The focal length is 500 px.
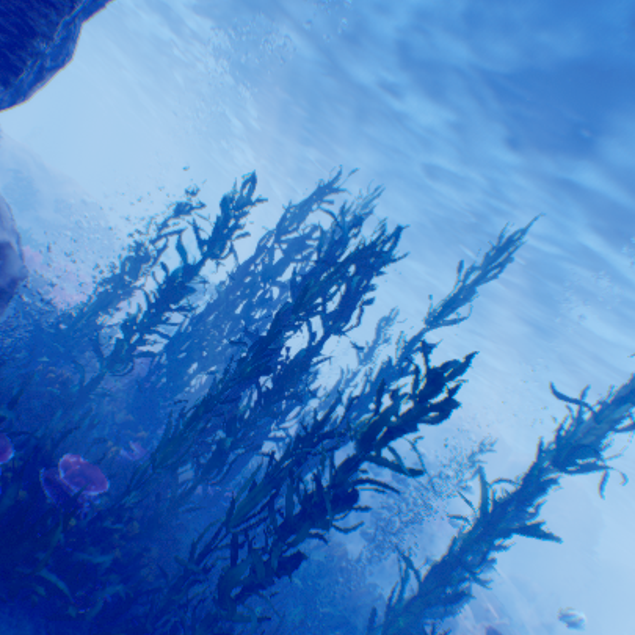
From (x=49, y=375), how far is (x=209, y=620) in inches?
205

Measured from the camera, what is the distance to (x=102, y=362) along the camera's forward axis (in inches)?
336

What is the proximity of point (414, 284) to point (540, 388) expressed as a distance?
10.6 m

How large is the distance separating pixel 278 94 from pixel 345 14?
30.0 feet

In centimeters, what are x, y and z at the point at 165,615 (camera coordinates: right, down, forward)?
(-204, 398, 637)

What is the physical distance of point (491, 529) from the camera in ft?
25.5

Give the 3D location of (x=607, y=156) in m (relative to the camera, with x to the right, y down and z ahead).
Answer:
(6.80, -3.82, 12.92)

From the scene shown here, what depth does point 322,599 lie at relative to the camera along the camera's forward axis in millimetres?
10572

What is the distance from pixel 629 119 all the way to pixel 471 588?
1605cm

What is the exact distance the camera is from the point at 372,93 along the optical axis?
17.9 m

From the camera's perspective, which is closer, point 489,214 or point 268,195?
point 489,214

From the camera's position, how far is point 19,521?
16.7 ft

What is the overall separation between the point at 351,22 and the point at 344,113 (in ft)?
17.8

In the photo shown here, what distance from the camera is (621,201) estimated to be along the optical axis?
45.7ft

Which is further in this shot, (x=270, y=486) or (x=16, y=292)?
(x=16, y=292)

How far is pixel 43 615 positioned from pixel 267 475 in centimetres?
317

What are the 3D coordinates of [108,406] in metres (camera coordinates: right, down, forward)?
(-4.34, 1.85, 9.90)

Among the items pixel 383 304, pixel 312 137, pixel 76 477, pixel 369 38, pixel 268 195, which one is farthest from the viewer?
pixel 383 304

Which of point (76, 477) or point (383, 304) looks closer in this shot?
point (76, 477)

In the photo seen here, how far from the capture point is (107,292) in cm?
969

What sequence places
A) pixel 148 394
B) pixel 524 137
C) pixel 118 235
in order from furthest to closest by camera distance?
pixel 118 235
pixel 524 137
pixel 148 394

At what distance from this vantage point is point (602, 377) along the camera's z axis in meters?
25.2

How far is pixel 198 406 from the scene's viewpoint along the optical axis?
696cm
